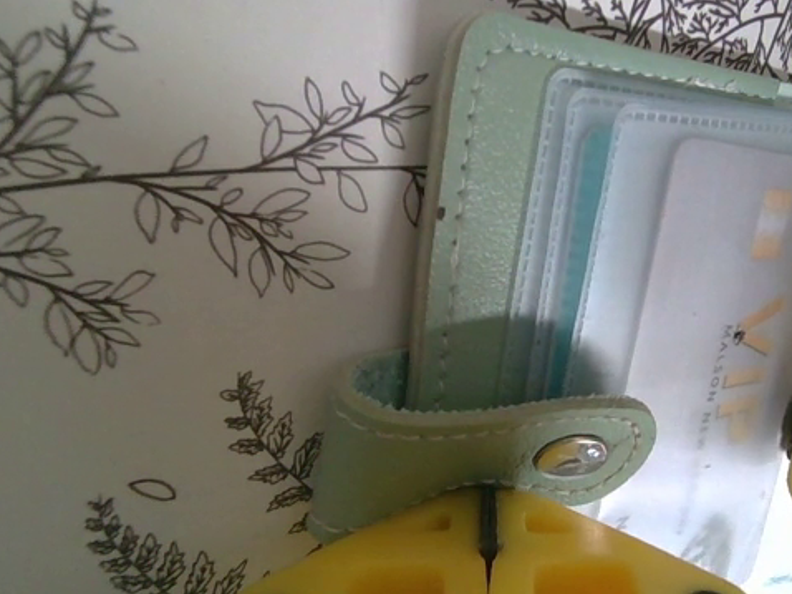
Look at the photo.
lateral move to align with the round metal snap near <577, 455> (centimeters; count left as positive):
-1.2
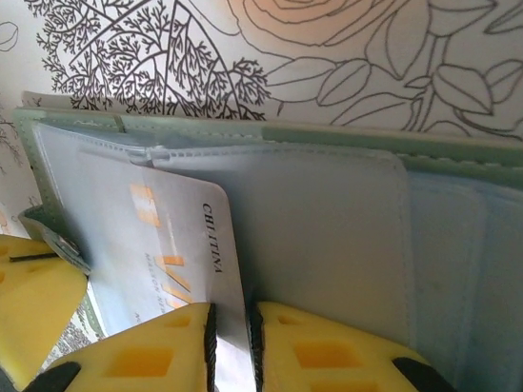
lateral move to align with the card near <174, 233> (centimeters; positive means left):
1.5
